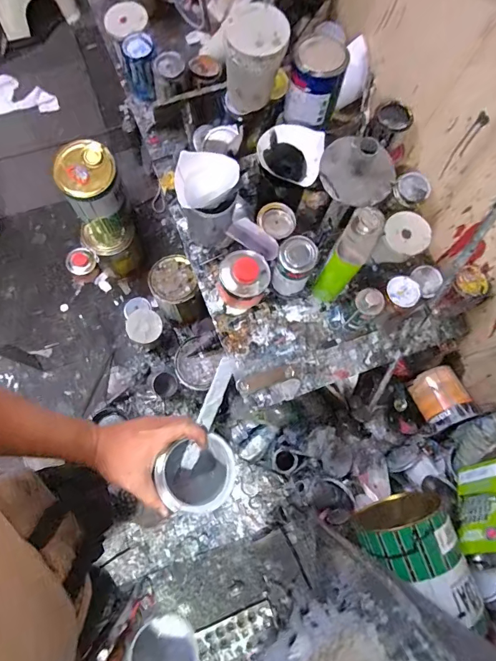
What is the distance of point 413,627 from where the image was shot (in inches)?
16.33

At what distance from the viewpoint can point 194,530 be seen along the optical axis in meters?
1.200

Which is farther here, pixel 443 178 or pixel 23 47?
pixel 23 47

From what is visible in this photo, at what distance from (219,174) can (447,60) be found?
446 mm

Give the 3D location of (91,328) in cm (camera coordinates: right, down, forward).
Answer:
(-55.7, -0.3, 137.3)

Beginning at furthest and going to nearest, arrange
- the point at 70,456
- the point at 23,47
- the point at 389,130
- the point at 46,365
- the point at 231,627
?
the point at 23,47, the point at 46,365, the point at 231,627, the point at 389,130, the point at 70,456

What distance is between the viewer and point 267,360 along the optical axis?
0.816m

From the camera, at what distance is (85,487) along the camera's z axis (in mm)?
706

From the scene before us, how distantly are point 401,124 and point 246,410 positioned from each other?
0.804 m

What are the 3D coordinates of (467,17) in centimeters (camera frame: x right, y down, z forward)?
(35.5, -50.5, 71.2)

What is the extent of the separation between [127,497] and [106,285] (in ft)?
2.412

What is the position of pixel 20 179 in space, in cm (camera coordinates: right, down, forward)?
(-89.8, -58.3, 156.5)

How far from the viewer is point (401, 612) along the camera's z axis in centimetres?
43.5

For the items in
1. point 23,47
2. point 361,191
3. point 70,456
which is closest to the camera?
point 70,456

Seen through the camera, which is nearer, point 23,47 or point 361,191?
point 361,191

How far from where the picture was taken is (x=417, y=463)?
0.896 metres

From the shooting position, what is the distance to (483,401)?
34.98 inches

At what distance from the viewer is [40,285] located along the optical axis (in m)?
1.389

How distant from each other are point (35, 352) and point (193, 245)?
31.20 inches

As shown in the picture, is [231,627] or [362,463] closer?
[362,463]

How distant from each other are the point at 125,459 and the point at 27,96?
1.734 meters

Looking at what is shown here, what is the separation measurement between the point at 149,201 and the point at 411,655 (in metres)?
1.516

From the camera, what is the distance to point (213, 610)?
1.134 metres
